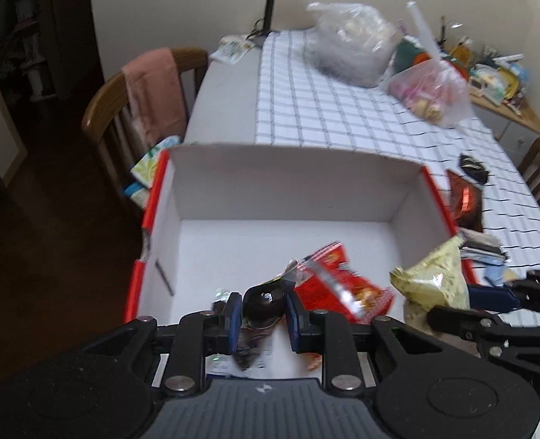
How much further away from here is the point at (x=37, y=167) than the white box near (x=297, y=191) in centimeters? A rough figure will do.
105
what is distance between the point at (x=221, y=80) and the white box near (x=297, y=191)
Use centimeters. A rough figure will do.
41
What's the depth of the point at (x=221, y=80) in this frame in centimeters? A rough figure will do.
58
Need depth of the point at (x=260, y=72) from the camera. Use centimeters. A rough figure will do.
60
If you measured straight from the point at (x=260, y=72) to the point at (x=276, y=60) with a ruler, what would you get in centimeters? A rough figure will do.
10
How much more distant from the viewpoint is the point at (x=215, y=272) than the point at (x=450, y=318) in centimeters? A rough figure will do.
16
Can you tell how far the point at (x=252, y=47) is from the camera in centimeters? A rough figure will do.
73
